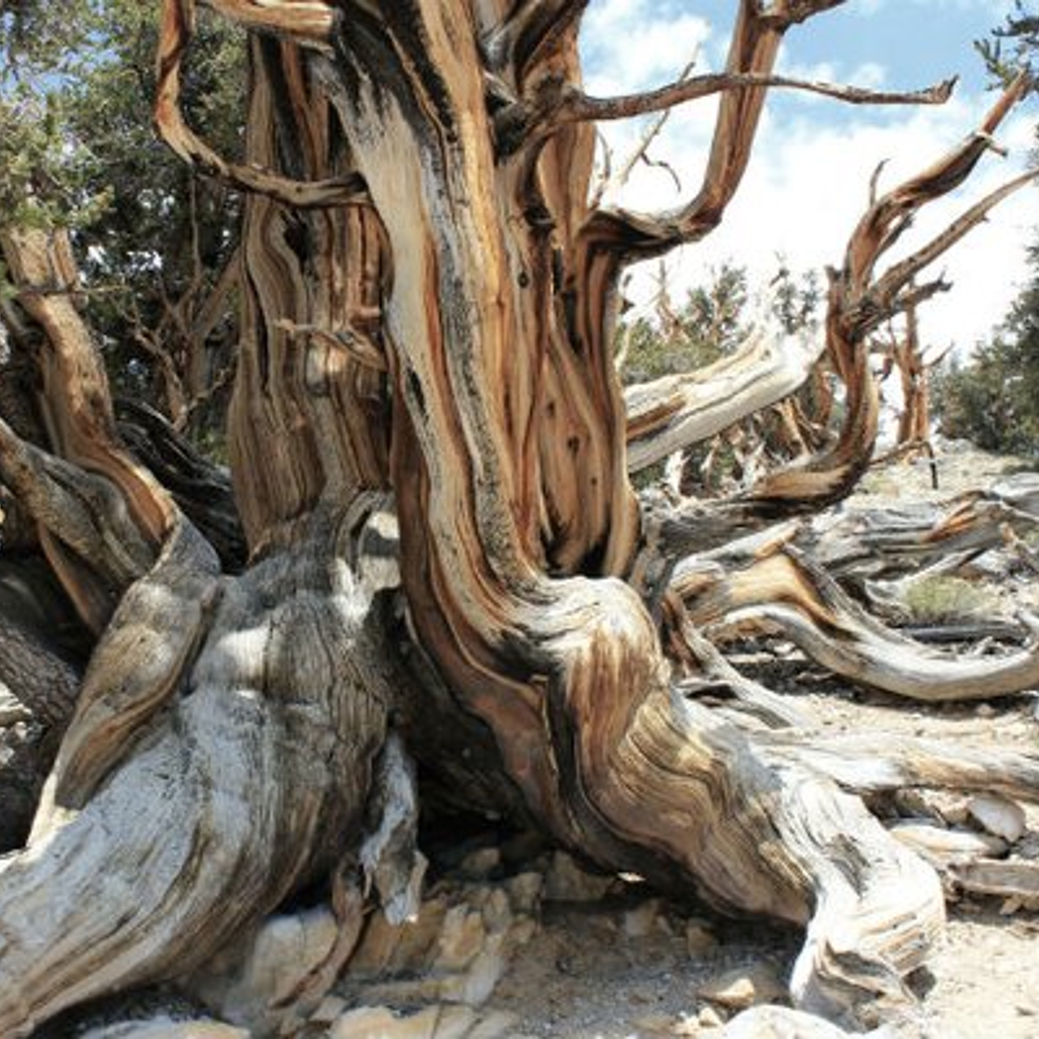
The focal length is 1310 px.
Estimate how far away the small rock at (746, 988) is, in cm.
378.9
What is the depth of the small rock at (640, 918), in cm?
432.0
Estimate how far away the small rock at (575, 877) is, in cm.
451.6
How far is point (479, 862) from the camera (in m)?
4.488
